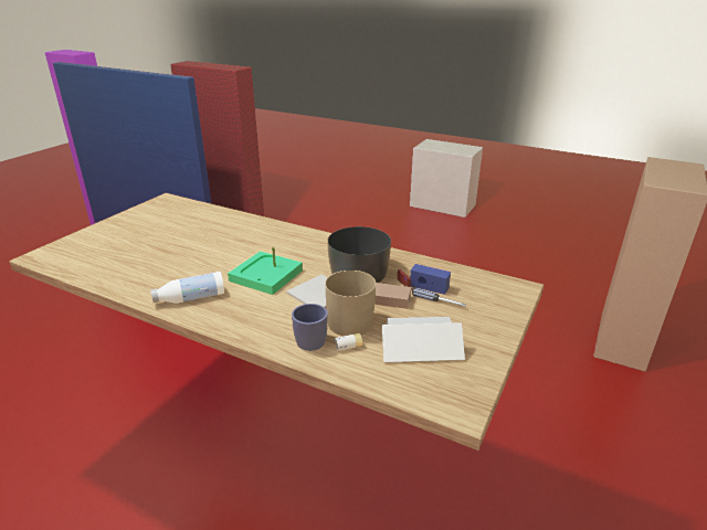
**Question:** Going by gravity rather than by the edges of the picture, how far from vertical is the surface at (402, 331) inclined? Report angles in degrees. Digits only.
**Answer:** 44

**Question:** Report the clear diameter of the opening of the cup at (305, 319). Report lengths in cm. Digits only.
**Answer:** 6

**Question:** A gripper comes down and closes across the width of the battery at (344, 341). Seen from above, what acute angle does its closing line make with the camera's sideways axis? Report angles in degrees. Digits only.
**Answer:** 72

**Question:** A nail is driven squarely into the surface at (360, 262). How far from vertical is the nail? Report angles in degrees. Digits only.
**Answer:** 88

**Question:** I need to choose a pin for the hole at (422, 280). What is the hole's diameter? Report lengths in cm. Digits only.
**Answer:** 2

